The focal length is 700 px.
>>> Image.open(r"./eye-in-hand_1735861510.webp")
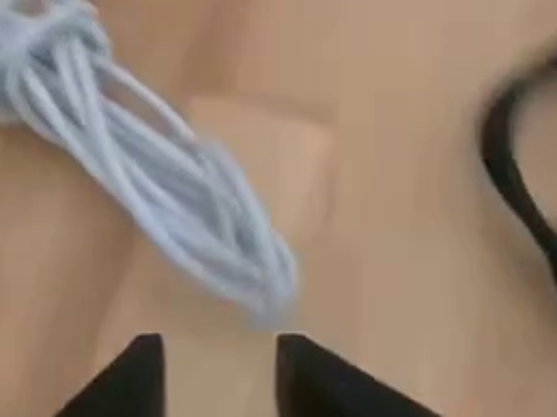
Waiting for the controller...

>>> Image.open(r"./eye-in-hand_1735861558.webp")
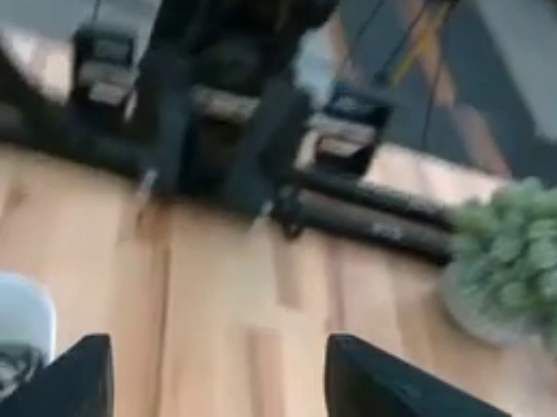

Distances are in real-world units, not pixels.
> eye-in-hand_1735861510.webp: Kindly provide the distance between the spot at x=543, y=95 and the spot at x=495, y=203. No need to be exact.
0.04 m.
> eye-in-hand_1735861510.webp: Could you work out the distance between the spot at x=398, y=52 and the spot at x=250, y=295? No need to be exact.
0.10 m.
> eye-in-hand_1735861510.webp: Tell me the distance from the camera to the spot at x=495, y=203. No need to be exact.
0.21 m.
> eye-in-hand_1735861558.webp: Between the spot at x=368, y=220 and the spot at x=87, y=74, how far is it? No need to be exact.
0.34 m.
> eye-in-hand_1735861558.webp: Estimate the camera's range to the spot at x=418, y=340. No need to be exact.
0.61 m.
